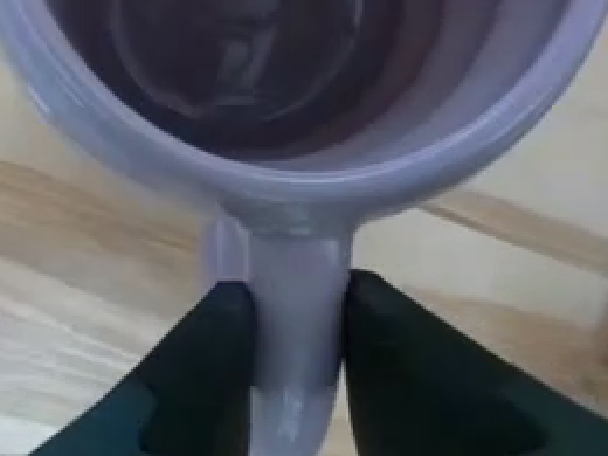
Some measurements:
true distance the spot at (604, 218) to the spot at (312, 316) = 14.7 cm.
true distance the spot at (412, 235) to the spot at (295, 387) = 11.2 cm.
true distance the spot at (176, 295) to the spot at (295, 415) = 9.8 cm.
the spot at (412, 235) camera depth = 20.8 cm.
distance camera to the spot at (312, 316) = 9.9 cm.
the spot at (295, 415) camera depth = 10.4 cm.
lens-to-spot at (517, 328) distance = 21.9 cm.
the spot at (295, 387) depth = 10.2 cm.
